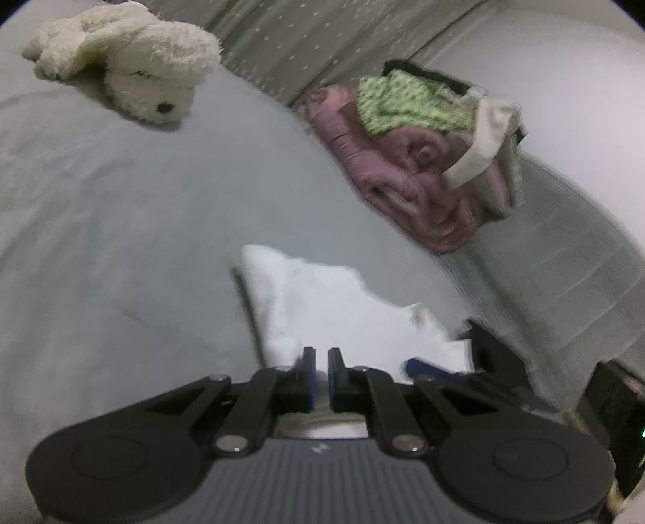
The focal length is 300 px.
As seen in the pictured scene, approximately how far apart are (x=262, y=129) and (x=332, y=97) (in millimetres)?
1240

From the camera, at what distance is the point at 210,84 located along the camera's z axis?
53.1cm

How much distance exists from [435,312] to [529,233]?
674 mm

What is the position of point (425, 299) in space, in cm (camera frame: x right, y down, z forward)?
(18.8, 2.5, 52.3)

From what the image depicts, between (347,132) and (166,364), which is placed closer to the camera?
(166,364)

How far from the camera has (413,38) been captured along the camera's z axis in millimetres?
1609

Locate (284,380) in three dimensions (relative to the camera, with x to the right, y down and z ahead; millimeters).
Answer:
(-13, 34, 103)

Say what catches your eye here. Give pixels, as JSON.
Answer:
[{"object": "white T-shirt", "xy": [323, 310]}]

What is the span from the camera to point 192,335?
0.137 metres

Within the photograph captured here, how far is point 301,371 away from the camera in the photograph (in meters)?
0.111

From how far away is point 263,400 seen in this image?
0.265 feet

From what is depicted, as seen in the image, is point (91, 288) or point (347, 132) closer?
point (91, 288)

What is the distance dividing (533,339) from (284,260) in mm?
840

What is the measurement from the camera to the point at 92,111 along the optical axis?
177mm

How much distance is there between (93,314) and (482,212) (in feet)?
3.729

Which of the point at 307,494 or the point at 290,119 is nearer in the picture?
the point at 307,494

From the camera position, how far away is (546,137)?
3.251 ft

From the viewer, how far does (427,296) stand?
54.8 cm
